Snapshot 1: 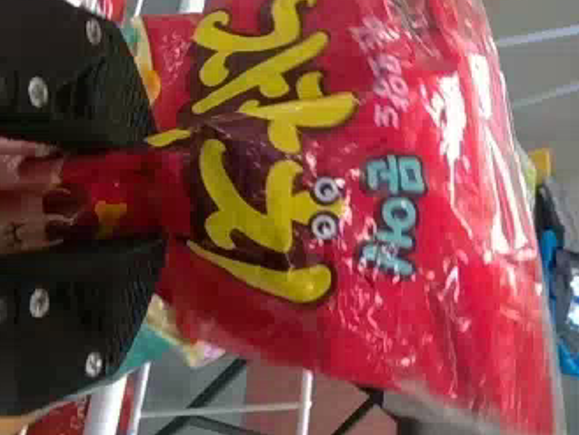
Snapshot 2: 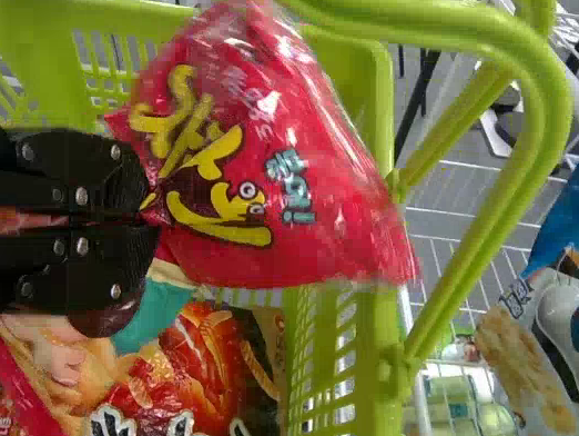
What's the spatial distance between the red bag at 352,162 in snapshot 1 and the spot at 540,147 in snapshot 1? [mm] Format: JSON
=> {"estimate_mm": 1509}
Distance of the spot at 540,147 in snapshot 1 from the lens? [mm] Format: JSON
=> {"estimate_mm": 1550}
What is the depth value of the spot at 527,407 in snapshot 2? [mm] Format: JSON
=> {"estimate_mm": 376}
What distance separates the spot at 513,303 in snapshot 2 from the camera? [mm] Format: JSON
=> {"estimate_mm": 404}
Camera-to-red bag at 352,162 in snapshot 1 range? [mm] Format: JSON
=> {"estimate_mm": 160}
